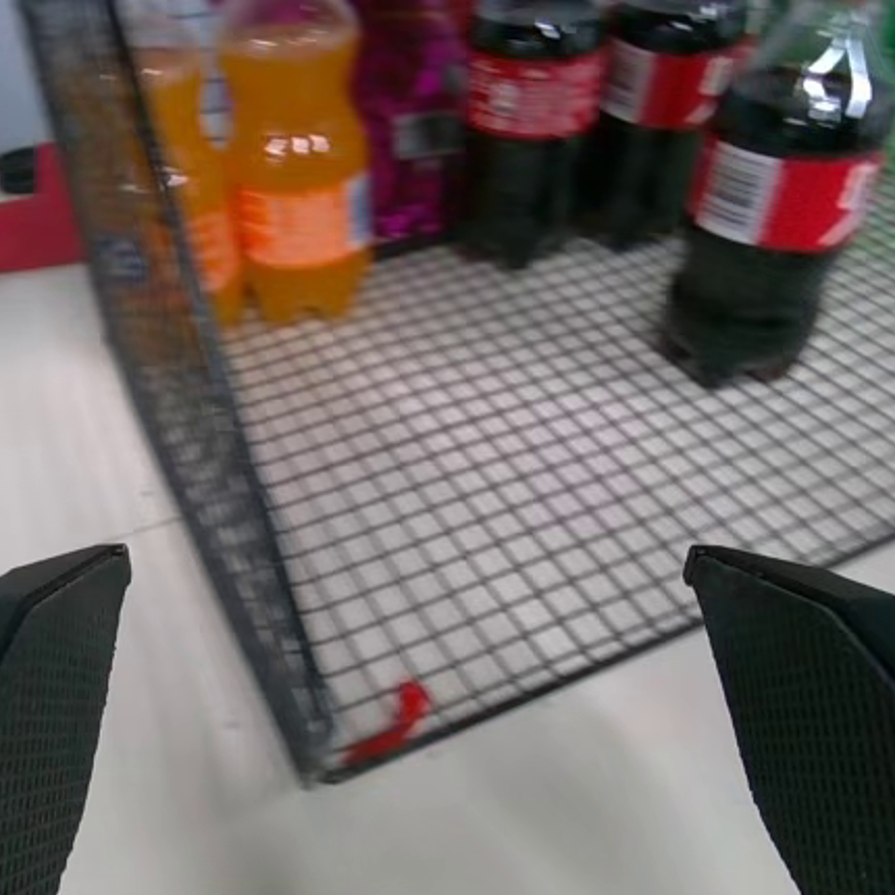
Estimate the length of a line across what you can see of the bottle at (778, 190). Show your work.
Actual size ≈ 5.9 cm
Edge pixels: (700, 167), (863, 216)
Apparent size = √((863 - 700)² + (216 - 167)²) = 170 px
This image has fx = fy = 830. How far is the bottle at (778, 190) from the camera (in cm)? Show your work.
Depth = focal length · actual size / apparent size = 830 · 5.9 / 170 = 28.8 cm
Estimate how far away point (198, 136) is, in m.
0.322
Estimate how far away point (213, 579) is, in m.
0.283
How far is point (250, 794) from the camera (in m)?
0.226
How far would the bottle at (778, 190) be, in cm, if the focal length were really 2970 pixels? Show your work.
Depth = focal length · actual size / apparent size = 2970 · 5.9 / 170 = 103.1 cm
